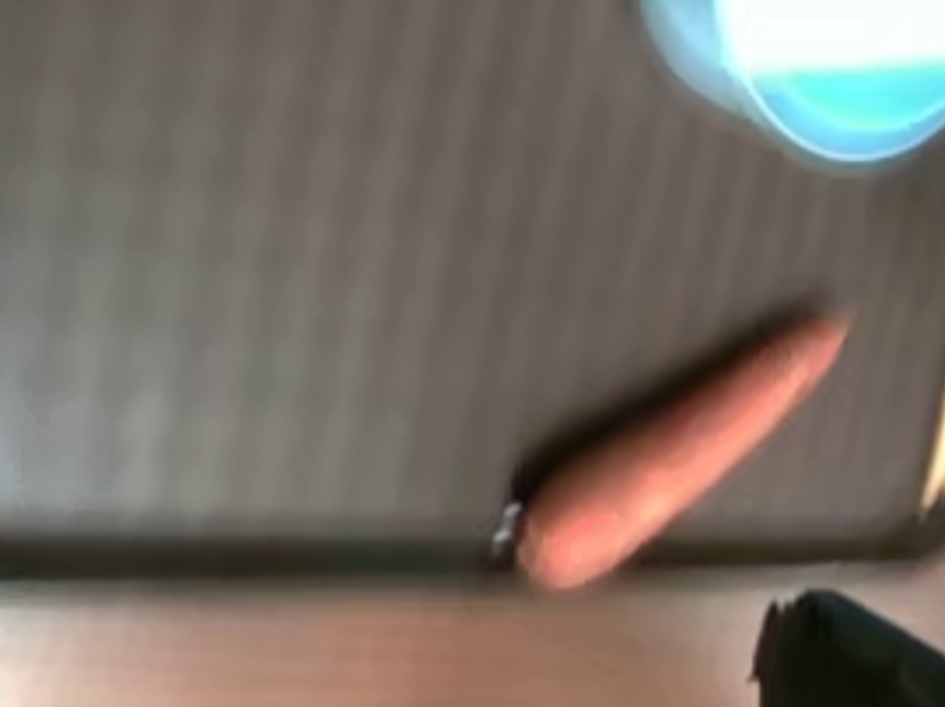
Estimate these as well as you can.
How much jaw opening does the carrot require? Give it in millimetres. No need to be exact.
24 mm
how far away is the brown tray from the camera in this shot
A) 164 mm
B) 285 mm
B
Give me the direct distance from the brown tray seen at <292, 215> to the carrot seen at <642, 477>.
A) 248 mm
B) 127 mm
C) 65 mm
B
